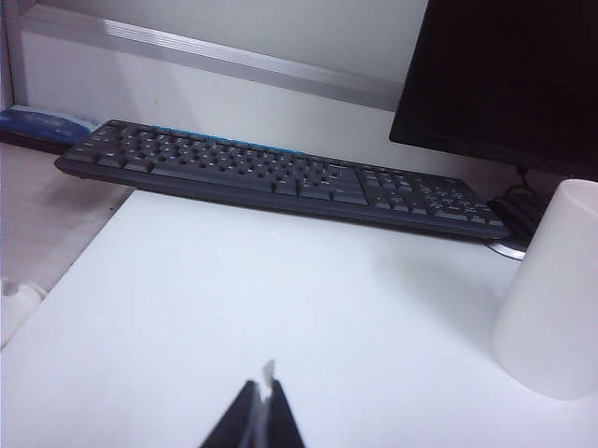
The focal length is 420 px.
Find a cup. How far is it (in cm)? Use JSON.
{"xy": [552, 290], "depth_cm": 24.9}
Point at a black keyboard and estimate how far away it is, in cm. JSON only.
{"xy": [272, 173], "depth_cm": 42.8}
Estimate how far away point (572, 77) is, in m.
0.395
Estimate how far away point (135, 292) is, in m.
0.273
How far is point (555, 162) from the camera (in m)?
0.438
